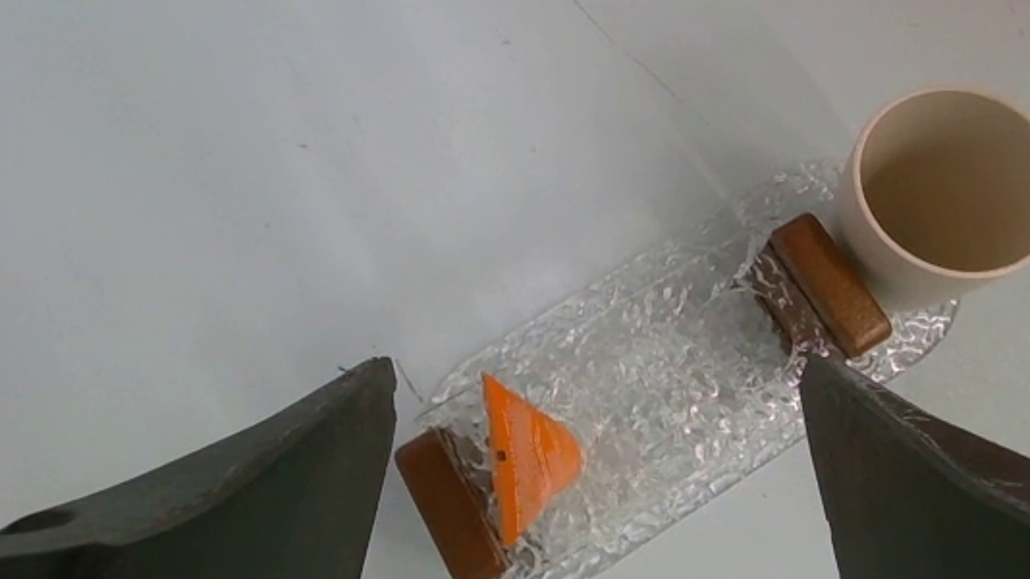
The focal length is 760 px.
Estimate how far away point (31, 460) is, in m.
0.364
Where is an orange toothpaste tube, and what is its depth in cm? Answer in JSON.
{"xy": [527, 458], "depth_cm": 21.8}
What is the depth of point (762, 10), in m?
0.427
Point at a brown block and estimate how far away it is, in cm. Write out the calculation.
Location: (444, 508)
Opposite edges: (425, 522), (482, 494)
Span in the image = √((482 − 425)² + (522 − 494)²) = 64 px
Real span ≈ 2.2 cm
Depth = focal length × real span / span in the image = 760 × 2.2 / 64 = 26.1 cm
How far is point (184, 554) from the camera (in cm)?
7.4
